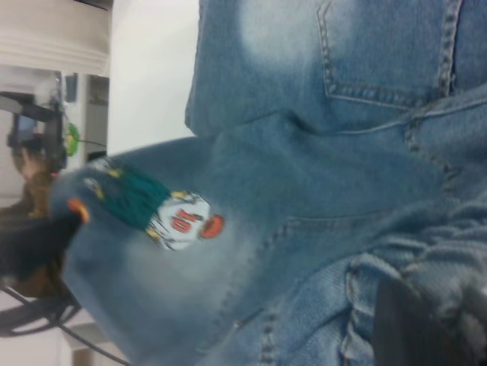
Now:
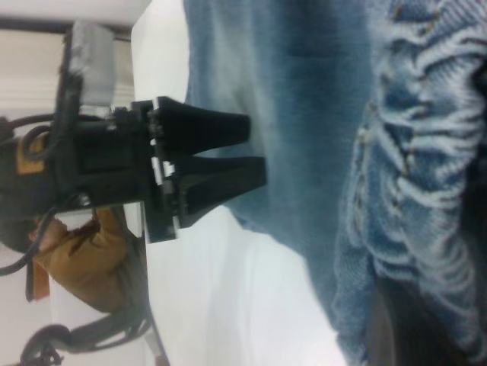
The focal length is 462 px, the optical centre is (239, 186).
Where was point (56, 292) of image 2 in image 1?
out of view
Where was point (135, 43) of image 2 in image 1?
[118, 12]
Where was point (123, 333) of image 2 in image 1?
[45, 320]
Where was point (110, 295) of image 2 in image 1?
[36, 279]
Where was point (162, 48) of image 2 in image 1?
[155, 14]
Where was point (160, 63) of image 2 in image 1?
[151, 29]
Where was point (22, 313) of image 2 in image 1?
out of view
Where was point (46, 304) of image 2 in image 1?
out of view
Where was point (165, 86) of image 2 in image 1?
[155, 50]
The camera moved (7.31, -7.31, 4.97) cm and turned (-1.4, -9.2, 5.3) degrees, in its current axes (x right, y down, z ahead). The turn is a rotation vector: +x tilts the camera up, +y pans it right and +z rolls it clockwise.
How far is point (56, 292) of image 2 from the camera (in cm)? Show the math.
Same point in image 1: out of view, so can't triangulate
Depth ≈ 285.2 cm
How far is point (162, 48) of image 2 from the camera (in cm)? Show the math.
Same point in image 1: (155, 14)
Lens distortion: small
With the camera's turn undone = (155, 14) rotated by (1.4, 9.2, -5.3) degrees = (214, 9)
Shift in x = 214 − 162 = 52 px
Pixels from centre = 214 − 239 = -25 px
Depth = (focal length × move right − pixels from centre × move ahead) / shift = (462 × 7.31 − (-25) × 4.97) / 52 = (3377.22 − (-124.25)) / 52 = 3501.47 / 52 = 67.3 cm
